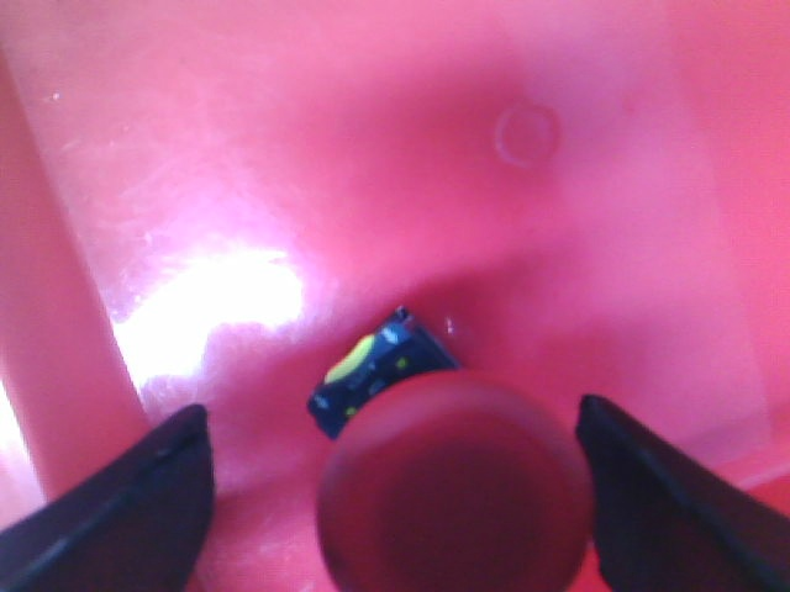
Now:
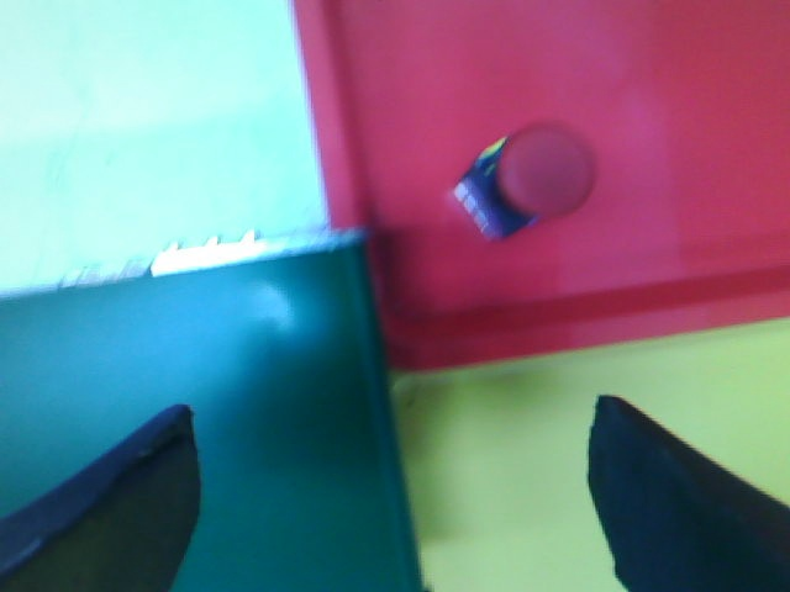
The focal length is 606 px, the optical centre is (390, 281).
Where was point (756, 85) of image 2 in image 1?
out of view
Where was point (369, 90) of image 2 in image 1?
[104, 252]
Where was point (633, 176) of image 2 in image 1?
[668, 302]
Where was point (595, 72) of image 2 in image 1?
[559, 112]
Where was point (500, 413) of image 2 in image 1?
out of view
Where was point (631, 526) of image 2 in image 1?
on the gripper
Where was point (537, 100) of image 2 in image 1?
[453, 194]
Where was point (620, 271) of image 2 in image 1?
hidden
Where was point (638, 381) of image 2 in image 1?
out of view
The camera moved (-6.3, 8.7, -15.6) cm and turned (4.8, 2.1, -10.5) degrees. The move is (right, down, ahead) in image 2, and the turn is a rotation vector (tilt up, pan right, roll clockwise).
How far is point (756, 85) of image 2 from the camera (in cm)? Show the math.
In image 1: out of view, so can't triangulate
Depth ≈ 33.1 cm
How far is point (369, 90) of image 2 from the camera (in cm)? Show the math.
In image 1: (104, 252)
Lens distortion: small
With the camera's turn undone = (104, 252) rotated by (-4.8, -2.1, 10.5) degrees = (83, 248)
Disparity in x = 83 - 369 = -286 px
Pixels from centre = 83 - 390 = -307 px
Depth = (focal length · move right - pixels from centre · move ahead) / disparity = (606 · (-6.3) - (-307) · (-15.6)) / (-286) = (-3817.8 - 4789.2) / (-286) = -8607 / (-286) = 30.1 cm
